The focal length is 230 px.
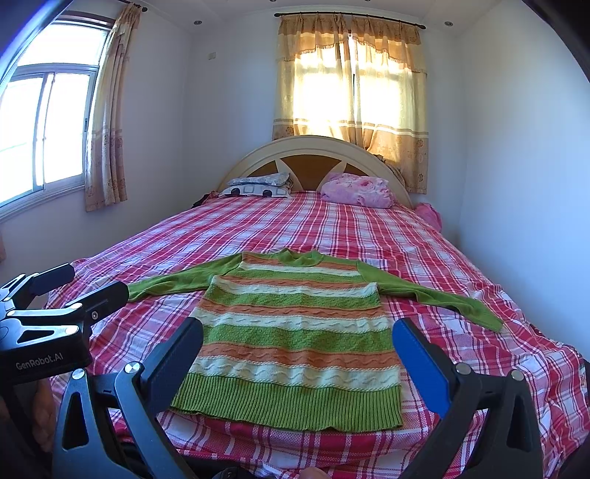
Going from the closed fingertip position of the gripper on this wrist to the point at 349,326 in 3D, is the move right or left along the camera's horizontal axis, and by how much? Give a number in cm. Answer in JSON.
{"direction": "right", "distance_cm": 9.6}

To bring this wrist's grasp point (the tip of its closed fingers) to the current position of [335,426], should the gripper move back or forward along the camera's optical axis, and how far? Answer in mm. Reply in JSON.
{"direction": "forward", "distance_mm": 94}

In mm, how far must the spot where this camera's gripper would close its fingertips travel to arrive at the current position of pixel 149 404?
94

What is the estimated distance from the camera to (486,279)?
606mm

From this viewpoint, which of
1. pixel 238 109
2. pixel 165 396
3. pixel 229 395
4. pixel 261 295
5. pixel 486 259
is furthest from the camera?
pixel 238 109

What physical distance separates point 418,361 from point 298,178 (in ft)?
6.797

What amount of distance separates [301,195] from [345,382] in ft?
5.525

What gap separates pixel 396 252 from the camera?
771 mm

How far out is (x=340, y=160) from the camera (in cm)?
187.7

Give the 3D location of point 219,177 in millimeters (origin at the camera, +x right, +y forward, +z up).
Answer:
(-811, 2179, 792)

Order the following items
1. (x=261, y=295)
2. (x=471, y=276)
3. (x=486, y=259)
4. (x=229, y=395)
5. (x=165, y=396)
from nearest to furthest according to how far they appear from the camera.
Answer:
(x=165, y=396) → (x=229, y=395) → (x=261, y=295) → (x=471, y=276) → (x=486, y=259)

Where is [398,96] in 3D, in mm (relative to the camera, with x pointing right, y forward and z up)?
(939, 1578, 1458)

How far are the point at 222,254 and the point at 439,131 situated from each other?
7.212 ft

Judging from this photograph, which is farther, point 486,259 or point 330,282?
point 486,259

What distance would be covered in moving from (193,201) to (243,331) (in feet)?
7.558

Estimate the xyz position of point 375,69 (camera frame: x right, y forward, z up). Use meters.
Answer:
(0.738, 1.498, 1.729)

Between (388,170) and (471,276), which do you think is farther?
(388,170)

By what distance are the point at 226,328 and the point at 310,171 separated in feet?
5.991

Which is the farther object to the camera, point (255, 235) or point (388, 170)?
point (388, 170)

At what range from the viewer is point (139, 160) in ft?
4.884

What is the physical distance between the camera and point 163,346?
7.8 cm

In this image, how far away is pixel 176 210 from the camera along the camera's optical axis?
2.174 meters

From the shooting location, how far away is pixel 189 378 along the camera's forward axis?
287 mm

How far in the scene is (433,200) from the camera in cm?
189.0

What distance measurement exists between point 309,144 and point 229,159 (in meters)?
0.831

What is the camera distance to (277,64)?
164.1 cm

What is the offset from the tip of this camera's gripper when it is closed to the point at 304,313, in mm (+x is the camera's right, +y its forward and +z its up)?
(13, 302, -81)
